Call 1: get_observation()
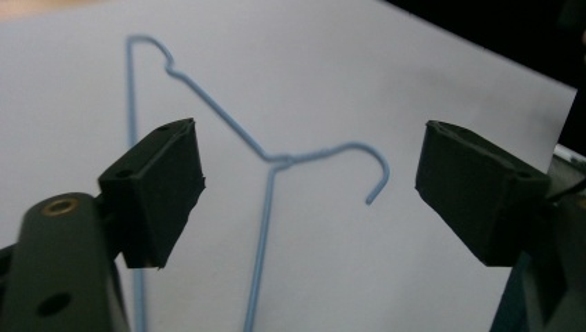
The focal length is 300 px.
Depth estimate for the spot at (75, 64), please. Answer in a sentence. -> It's 28 centimeters away.
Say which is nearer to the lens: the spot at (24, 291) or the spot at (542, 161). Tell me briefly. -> Should be the spot at (24, 291).
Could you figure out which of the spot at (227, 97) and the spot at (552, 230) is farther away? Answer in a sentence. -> The spot at (227, 97) is further.
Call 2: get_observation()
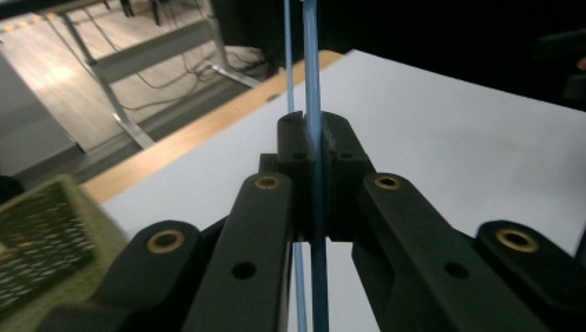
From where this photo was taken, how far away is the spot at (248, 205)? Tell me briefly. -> Maybe 7 centimeters.
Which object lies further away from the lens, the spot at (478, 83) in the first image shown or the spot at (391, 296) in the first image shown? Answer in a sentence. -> The spot at (478, 83) in the first image shown, it's more distant.
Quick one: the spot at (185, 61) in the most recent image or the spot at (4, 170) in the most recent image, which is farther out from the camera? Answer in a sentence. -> It would be the spot at (185, 61) in the most recent image.
